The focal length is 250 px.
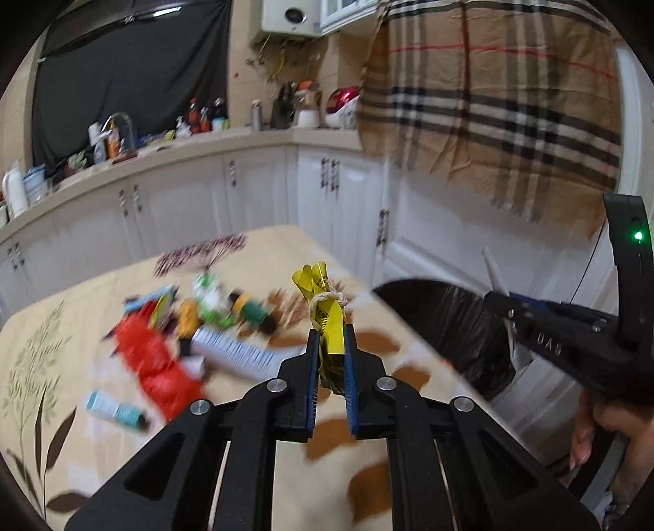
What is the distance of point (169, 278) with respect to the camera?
318 mm

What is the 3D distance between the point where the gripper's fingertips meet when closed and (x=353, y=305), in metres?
0.150

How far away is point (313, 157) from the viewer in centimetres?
97.7

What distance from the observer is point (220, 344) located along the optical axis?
0.628 ft

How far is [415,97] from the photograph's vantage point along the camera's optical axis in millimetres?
433

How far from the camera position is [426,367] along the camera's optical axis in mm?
207

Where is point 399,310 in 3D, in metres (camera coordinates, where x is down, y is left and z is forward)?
(0.070, -0.134, 0.469)

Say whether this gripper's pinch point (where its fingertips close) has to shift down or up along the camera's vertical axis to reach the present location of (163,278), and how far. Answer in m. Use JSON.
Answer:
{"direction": "up", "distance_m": 0.028}

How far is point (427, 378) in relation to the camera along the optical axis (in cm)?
19.6

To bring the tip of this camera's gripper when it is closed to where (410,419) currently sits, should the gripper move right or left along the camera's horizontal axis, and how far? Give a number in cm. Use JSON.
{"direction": "right", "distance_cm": 2.3}

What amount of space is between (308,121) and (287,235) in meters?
1.039

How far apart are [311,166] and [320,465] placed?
1.054m

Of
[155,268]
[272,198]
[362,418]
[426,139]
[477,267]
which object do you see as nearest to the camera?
[362,418]

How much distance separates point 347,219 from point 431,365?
75.2cm

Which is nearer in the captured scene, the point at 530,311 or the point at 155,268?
the point at 530,311

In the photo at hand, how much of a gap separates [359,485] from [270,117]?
5.740 ft

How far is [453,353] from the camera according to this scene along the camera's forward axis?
41.6 cm

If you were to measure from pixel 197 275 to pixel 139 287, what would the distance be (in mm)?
101

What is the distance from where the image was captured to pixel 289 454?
5.61 inches

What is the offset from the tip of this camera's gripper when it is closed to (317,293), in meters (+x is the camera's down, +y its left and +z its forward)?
(-0.024, 0.007, 0.010)

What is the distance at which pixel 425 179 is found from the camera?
1.841 ft

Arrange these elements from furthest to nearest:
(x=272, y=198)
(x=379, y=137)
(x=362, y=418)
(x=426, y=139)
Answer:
1. (x=272, y=198)
2. (x=379, y=137)
3. (x=426, y=139)
4. (x=362, y=418)

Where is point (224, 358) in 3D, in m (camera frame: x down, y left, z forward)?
(0.069, 0.087, 0.185)

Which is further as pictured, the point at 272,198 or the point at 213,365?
the point at 272,198

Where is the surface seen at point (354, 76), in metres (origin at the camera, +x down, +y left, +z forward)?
(-1.169, -0.142, 1.138)

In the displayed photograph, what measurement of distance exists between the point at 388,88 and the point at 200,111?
1296mm
